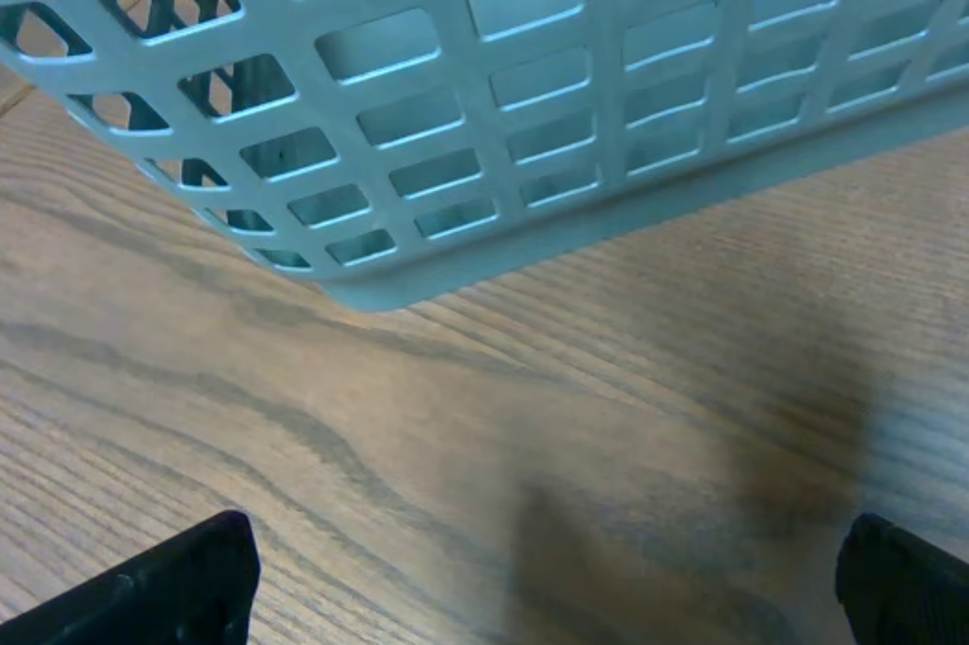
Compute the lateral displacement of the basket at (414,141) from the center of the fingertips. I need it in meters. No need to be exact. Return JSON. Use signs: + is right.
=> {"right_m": -0.03}
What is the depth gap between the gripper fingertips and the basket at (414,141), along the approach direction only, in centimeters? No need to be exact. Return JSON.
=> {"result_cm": 10}
